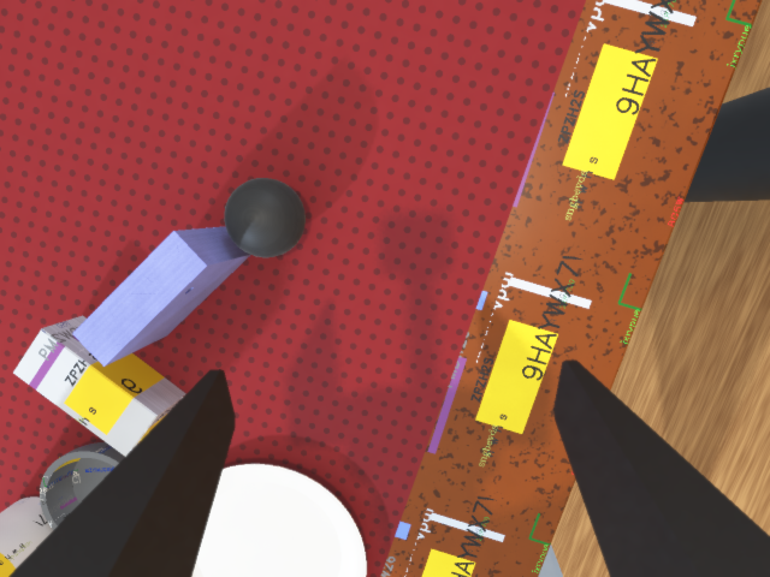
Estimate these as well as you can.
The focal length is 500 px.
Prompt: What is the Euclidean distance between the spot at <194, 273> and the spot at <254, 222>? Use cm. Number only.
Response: 3.8

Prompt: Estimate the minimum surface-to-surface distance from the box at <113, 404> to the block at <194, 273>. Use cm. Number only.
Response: 2.3

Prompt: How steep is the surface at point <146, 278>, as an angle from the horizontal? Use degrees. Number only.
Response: 0

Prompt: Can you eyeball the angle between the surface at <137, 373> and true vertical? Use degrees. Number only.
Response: 0

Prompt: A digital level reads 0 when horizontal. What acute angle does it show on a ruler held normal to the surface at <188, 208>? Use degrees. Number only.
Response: 90

